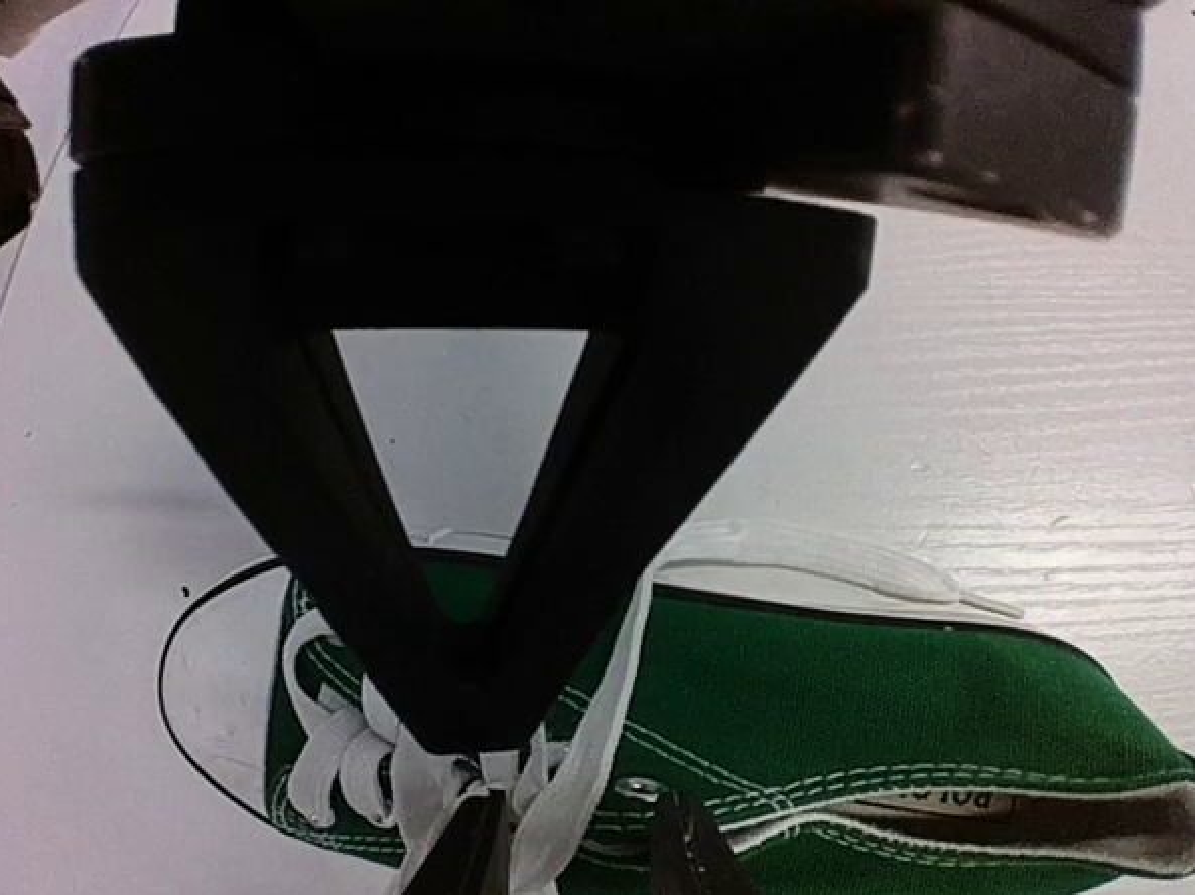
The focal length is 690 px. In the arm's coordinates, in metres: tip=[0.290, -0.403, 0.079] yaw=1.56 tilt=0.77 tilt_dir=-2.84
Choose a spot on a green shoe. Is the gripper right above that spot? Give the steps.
Green shoe: pixel (907, 756)
Spot straight below the gripper: (628, 790)
Gap right in the picture ≈ 0.051 m
Gap up in the picture ≈ 0.005 m
Picture right, in the arm's axes = (cos(yaw), sin(yaw)) = (cos(1.56), sin(1.56)) = (0.011, 1.000)
Picture up, in the arm's axes = (-sin(yaw), cos(yaw)) = (-1.000, 0.011)
Move = gap right × picture right + gap up × picture up = 0.051 × (0.011, 1.000) + 0.005 × (-1.000, 0.011) = (-0.004, 0.051) m
Goal = tip + move = (0.290, -0.403) + (-0.004, 0.051) = (0.286, -0.352) m
Length of the move = √((-0.004)² + 0.051²) = 0.051 m
Lined up (within 0.02 m)? 0.051 ≥ 0.02, so no
